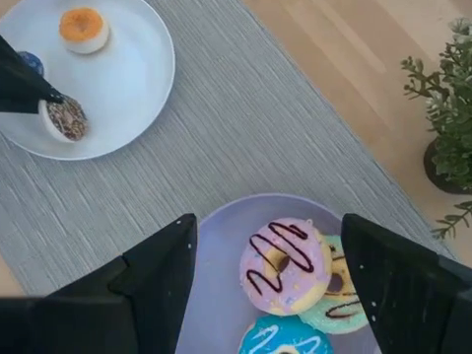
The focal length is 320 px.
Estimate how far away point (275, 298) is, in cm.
25.6
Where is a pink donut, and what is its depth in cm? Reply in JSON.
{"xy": [286, 263], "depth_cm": 27.0}
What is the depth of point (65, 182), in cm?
32.9
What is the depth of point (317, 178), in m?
0.338
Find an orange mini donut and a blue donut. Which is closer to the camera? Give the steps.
Orange mini donut: at (84, 28), depth: about 33.4 cm
Blue donut: at (280, 339), depth: about 27.4 cm
Depths: 27.4 < 33.4
Answer: blue donut
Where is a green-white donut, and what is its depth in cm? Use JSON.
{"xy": [334, 300], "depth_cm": 26.2}
